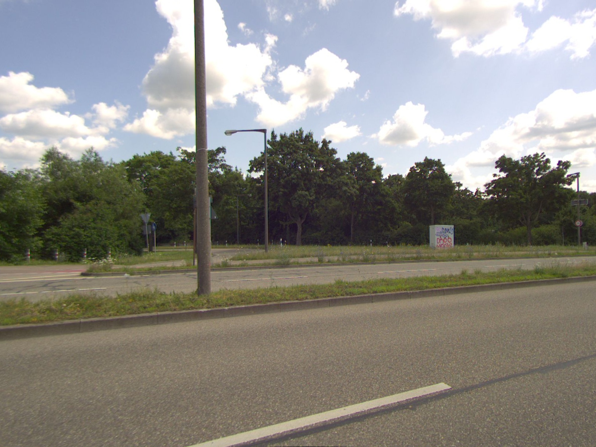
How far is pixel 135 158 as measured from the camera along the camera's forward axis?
170ft

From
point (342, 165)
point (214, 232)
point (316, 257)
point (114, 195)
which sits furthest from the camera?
point (214, 232)

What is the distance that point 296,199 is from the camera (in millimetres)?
40988

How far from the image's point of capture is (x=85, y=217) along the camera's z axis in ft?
87.5

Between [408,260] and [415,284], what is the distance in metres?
9.76

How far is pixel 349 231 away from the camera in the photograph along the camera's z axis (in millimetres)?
55538

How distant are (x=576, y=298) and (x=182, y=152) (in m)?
33.7

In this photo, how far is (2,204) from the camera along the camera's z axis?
20.8 metres

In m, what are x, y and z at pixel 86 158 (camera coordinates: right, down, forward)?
(-18.13, -5.41, 32.25)

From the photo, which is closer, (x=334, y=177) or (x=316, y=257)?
(x=316, y=257)

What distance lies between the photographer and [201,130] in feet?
21.5

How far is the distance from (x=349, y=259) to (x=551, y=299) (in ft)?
36.0

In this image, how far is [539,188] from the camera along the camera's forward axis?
142ft

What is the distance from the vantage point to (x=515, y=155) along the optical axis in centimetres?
4531

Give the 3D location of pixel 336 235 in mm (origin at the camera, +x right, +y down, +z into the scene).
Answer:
(5999, 1761, 57007)

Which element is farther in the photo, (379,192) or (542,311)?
(379,192)

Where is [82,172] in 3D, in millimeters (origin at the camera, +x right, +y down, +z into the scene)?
(-18343, -4173, 32069)

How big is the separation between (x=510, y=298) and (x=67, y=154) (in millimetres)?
35064

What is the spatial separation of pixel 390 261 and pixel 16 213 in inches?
890

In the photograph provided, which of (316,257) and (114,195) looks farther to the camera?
(114,195)

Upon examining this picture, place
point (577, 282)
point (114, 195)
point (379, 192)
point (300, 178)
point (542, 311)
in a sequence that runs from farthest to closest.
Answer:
point (379, 192)
point (300, 178)
point (114, 195)
point (577, 282)
point (542, 311)

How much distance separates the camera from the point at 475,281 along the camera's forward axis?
28.6 ft

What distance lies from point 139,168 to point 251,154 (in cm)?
1762
